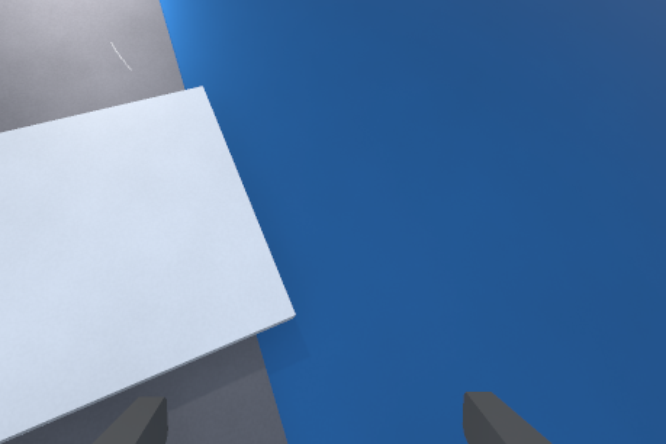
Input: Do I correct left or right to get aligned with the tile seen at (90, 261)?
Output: To grasp the tile seen at (90, 261), the jaws have to slide left.
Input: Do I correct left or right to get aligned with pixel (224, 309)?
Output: To grasp pixel (224, 309), the jaws have to slide left.
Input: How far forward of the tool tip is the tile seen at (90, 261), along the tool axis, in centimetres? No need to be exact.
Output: Only counting the approach direction, the tile seen at (90, 261) is forward of the fingertip plane by 2 centimetres.
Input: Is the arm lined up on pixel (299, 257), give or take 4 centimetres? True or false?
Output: True.
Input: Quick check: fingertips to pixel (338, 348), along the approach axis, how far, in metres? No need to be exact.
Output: The axial distance from the jaws to pixel (338, 348) is 0.02 metres.
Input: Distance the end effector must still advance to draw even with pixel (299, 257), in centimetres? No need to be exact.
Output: Along the gripper's pointing direction, pixel (299, 257) lies ahead of the fingertips by 3 centimetres.
